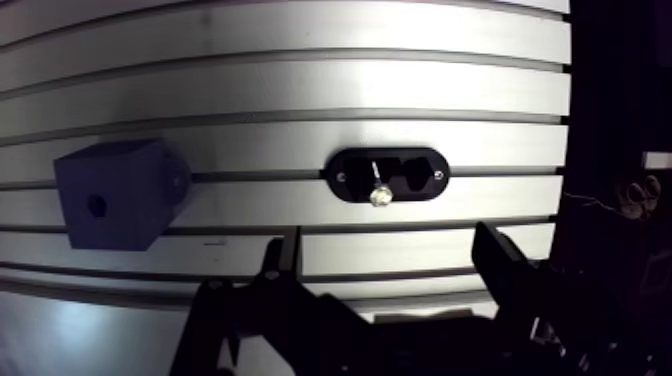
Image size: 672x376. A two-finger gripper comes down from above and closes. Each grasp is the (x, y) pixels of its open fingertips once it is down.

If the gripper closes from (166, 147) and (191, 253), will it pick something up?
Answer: No

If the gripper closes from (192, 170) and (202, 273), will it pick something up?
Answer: No

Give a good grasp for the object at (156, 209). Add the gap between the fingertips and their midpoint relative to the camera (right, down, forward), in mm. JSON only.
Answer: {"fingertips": [[128, 138], [163, 241]], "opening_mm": 89, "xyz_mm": [-140, 0, 283]}

